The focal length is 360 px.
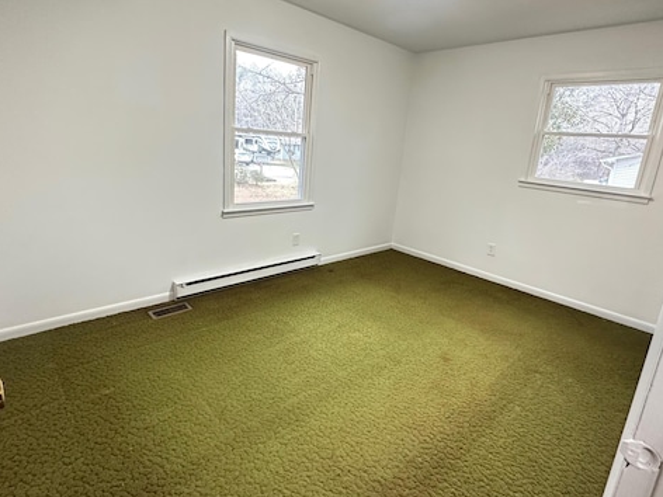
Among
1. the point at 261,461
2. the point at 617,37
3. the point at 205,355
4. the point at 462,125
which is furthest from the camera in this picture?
the point at 462,125

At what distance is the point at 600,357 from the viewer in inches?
98.5

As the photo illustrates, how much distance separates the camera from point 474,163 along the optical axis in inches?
143

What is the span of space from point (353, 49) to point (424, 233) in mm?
2149

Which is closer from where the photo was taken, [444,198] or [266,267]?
[266,267]

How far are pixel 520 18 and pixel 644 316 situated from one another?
2.55 meters

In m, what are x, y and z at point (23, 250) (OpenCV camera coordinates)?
(-1.81, 0.00, 2.08)

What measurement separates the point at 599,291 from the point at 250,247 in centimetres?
302

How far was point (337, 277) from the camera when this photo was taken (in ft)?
11.6

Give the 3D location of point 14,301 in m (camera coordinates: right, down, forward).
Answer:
(-1.88, 0.30, 2.13)

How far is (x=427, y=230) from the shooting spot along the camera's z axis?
4.17m

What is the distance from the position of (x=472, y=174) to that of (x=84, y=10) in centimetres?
341

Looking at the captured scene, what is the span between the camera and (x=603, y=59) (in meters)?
2.74

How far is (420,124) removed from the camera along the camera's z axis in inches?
156

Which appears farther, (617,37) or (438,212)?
(438,212)

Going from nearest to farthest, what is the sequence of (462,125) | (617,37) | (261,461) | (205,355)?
1. (261,461)
2. (205,355)
3. (617,37)
4. (462,125)

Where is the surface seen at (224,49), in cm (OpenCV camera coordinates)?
(-78, -145, 248)

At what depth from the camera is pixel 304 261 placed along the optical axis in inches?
141

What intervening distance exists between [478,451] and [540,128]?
277cm

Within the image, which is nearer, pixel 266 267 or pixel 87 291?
pixel 87 291

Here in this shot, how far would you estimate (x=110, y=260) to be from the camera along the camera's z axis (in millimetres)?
2414

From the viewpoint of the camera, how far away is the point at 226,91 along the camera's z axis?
2.58m

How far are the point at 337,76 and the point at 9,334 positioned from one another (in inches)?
122
